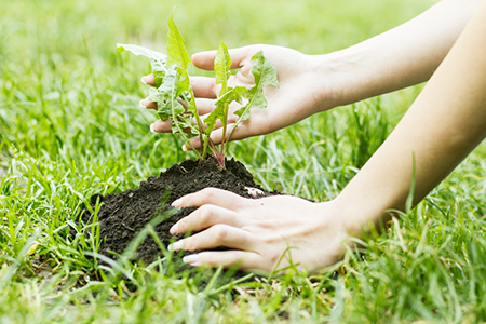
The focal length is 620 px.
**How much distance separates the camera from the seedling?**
55.5 cm

